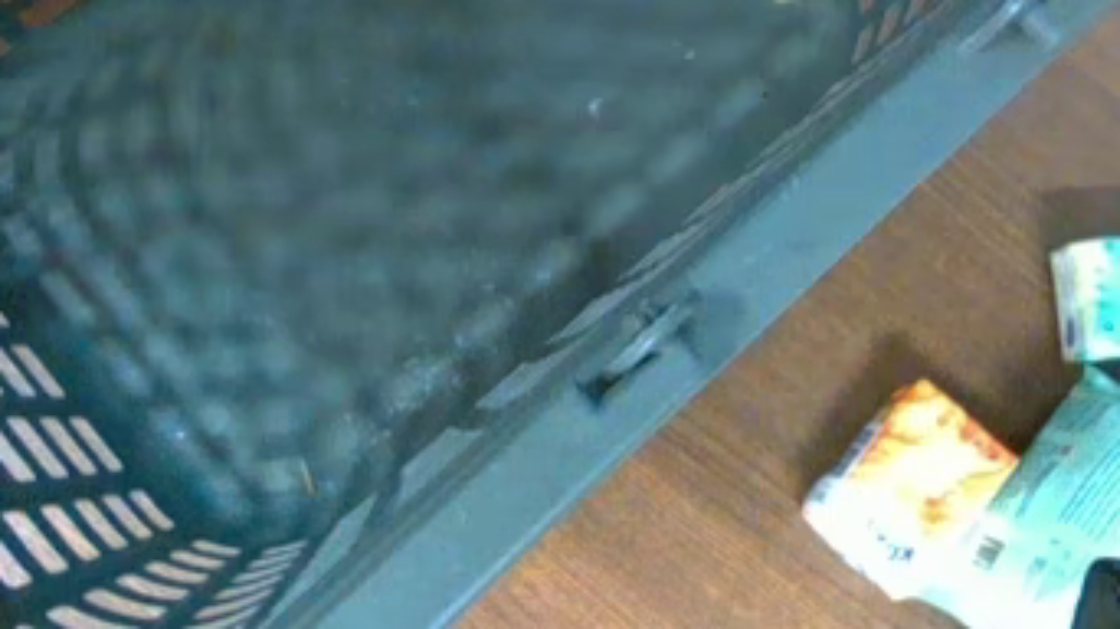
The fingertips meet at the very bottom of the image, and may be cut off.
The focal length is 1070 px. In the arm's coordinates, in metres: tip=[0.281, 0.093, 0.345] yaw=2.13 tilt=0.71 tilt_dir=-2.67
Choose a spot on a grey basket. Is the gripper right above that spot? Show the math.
Grey basket: at (227, 70)
Going straight down, the gripper lands at: (514, 581)
Offset right in the picture ≈ -0.107 m
Offset up in the picture ≈ 0.179 m
Picture right, in the arm's axes = (cos(yaw), sin(yaw)) = (cos(2.13), sin(2.13)) = (-0.531, 0.848)
Picture up, in the arm's axes = (-sin(yaw), cos(yaw)) = (-0.848, -0.531)
Move = offset right * picture right + offset up * picture up = -0.107 * (-0.531, 0.848) + 0.179 * (-0.848, -0.531) = (-0.095, -0.186) m
Target = tip + move = (0.281, 0.093) + (-0.095, -0.186) = (0.186, -0.093) m
Length of the move = sqrt((-0.095)^2 + (-0.186)^2) = 0.209 m
Lined up (within 0.02 m)? 0.209 >= 0.02, so no
